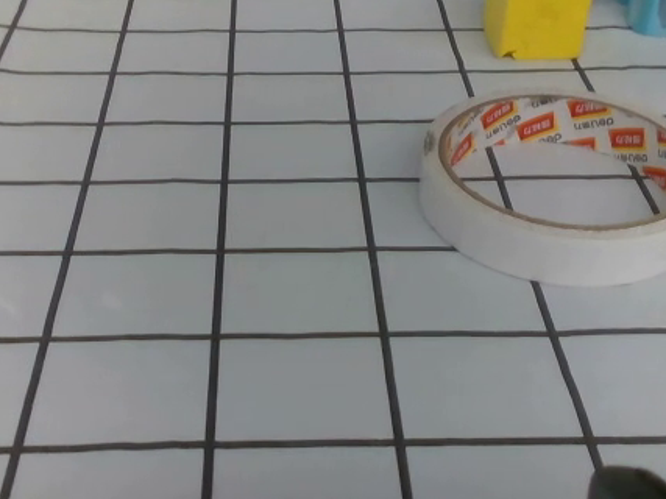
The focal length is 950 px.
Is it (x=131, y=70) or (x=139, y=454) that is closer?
(x=139, y=454)

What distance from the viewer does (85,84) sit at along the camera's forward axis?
0.410m

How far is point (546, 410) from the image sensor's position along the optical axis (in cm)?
26.1

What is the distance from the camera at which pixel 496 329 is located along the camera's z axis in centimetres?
28.7

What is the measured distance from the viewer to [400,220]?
1.090 feet

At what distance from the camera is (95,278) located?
303mm

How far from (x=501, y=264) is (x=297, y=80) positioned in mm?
152

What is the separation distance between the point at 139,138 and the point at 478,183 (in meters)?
0.133

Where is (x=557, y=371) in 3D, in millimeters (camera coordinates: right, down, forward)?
(64, 35, 273)

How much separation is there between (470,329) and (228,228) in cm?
9.3

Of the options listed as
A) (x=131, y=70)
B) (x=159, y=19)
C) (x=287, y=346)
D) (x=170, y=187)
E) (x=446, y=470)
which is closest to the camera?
(x=446, y=470)

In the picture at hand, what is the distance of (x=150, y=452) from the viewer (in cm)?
24.5

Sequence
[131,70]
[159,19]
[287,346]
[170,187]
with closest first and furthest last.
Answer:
1. [287,346]
2. [170,187]
3. [131,70]
4. [159,19]

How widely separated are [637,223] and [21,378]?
0.628 ft

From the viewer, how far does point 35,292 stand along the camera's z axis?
0.297 m

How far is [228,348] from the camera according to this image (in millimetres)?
278

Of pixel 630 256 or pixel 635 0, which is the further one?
pixel 635 0

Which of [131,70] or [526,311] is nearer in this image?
[526,311]

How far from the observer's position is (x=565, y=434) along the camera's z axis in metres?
0.254

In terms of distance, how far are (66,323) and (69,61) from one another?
0.593ft

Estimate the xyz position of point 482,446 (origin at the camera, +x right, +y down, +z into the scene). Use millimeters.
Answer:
(39, 52, 250)

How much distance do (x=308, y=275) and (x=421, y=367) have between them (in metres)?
0.054

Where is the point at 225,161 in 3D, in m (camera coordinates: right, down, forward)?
(-0.041, -0.034, 0.362)
